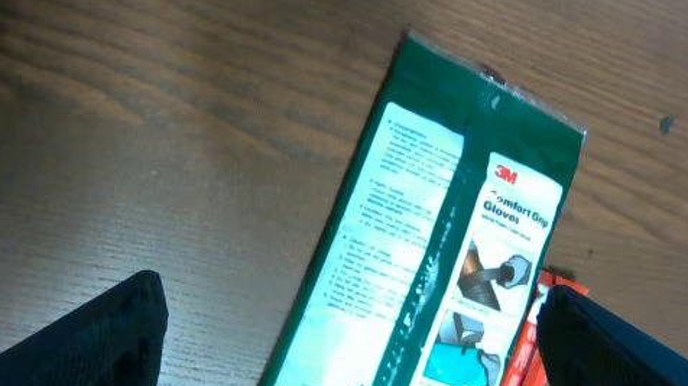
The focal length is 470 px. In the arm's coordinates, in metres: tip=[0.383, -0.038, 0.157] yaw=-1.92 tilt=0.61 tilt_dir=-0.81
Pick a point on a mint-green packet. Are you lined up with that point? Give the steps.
Mint-green packet: pixel (408, 315)
Going straight down, the gripper lands at: (255, 229)
Error right in the picture ≈ 0.081 m
Error up in the picture ≈ -0.047 m
Picture right, in the arm's axes = (cos(yaw), sin(yaw)) = (cos(-1.92), sin(-1.92)) = (-0.342, -0.940)
Picture up, in the arm's axes = (-sin(yaw), cos(yaw)) = (0.940, -0.342)
Move = error right × picture right + error up × picture up = 0.081 × (-0.342, -0.940) + (-0.047) × (0.940, -0.342) = (-0.072, -0.060) m
Goal = tip + move = (0.383, -0.038) + (-0.072, -0.060) = (0.311, -0.098) m
Distance to move = √((-0.072)² + (-0.060)²) = 0.094 m
Lined up (within 0.02 m)? 0.094 ≥ 0.02, so no
